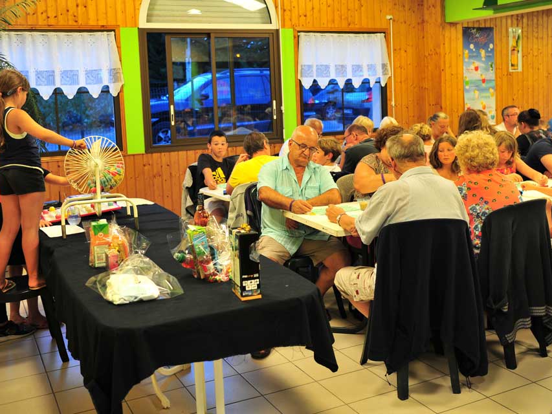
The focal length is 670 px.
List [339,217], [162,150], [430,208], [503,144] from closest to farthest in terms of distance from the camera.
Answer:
[430,208] < [339,217] < [503,144] < [162,150]

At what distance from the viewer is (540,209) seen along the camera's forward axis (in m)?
3.16

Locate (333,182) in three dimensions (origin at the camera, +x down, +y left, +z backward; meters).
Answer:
(-0.15, -0.36, -4.11)

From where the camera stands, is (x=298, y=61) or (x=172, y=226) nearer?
(x=172, y=226)

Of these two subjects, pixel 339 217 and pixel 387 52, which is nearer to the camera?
pixel 339 217

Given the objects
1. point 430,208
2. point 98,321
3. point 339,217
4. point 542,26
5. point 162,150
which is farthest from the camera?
point 542,26

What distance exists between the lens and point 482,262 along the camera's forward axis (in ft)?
10.4

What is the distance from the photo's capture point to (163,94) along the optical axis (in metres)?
7.24

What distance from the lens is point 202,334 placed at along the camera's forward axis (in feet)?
7.16

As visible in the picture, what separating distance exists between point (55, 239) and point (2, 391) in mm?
802

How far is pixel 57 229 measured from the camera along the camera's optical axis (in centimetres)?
363

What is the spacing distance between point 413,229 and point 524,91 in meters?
7.41

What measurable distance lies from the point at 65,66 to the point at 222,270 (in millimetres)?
4780

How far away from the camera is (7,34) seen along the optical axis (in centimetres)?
631

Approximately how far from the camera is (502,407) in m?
2.90

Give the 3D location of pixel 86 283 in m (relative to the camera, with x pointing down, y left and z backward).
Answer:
(0.29, 0.72, -2.53)

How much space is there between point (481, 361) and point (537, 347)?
749 millimetres

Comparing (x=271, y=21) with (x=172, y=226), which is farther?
(x=271, y=21)

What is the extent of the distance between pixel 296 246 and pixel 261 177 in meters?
0.46

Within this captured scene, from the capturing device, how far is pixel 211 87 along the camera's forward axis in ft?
24.4

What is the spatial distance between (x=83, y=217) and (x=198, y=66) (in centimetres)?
375

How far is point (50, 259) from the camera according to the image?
3.14 m

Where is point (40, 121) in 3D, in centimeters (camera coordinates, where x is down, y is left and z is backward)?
(-75, 208, -593)
